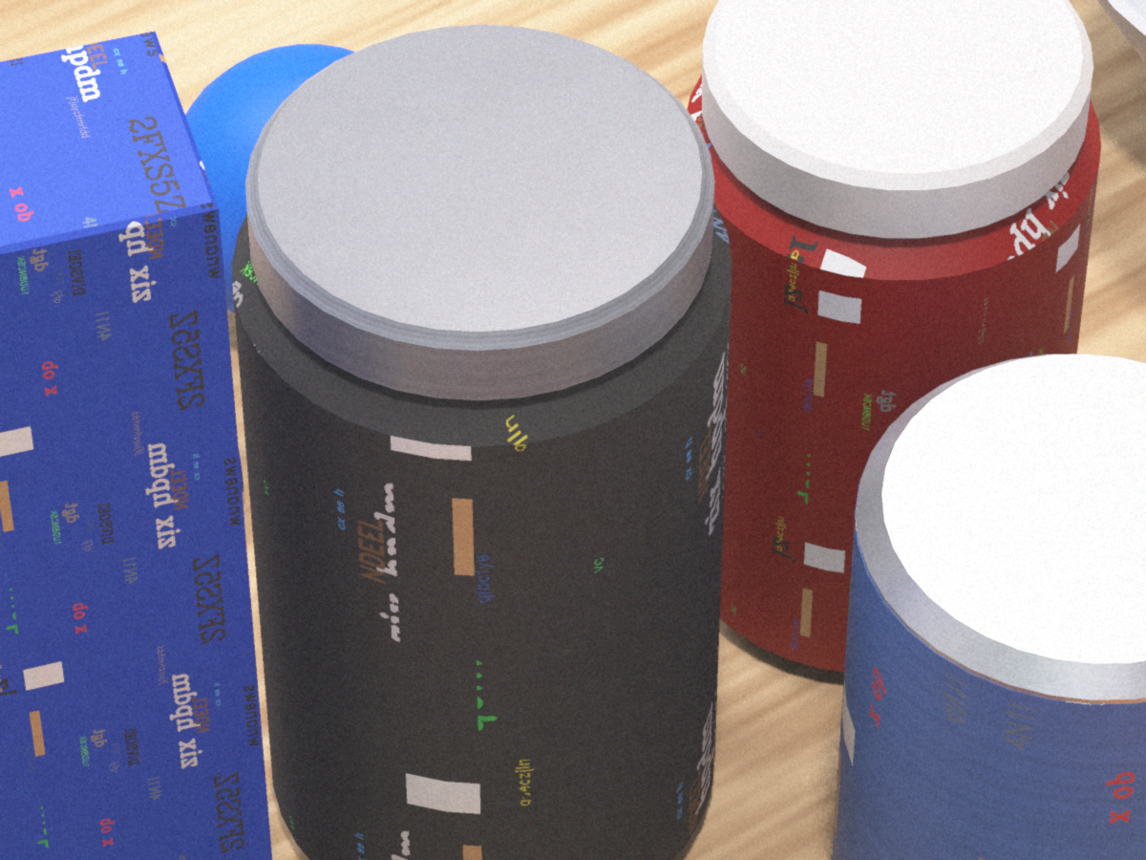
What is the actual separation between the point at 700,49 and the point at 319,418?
270 mm

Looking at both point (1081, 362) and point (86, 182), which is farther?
point (1081, 362)

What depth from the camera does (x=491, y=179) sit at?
2.284ft

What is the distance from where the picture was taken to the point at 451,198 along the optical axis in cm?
69.3

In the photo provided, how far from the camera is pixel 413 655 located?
2.373 ft

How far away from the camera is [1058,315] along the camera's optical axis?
2.521 feet

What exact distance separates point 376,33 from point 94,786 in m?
0.278

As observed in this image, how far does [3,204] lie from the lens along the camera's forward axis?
62.6 centimetres

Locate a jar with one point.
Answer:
[878,253]

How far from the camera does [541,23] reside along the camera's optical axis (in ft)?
3.108

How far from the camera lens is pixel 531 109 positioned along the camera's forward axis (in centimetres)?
70.7

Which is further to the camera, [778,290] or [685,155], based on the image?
[778,290]

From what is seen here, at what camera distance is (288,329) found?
692 millimetres

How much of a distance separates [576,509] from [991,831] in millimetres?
85

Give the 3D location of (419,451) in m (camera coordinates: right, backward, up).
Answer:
(-0.024, -0.687, -0.003)

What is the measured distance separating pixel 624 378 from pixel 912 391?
0.088m

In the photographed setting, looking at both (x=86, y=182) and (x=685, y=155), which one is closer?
(x=86, y=182)

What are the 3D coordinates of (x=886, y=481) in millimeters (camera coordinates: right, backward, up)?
(50, -708, -8)
